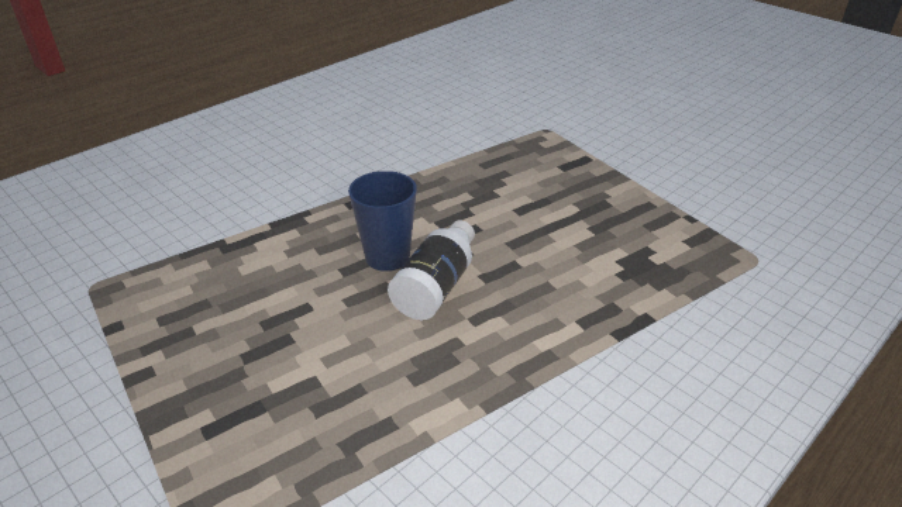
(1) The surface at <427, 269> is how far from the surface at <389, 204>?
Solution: 12.9 centimetres
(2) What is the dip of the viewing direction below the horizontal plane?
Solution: 38°
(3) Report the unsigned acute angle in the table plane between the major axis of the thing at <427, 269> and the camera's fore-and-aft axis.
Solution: 25°
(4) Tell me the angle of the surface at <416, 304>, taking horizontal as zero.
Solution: 90°
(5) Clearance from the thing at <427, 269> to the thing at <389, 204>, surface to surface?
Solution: 1.7 centimetres
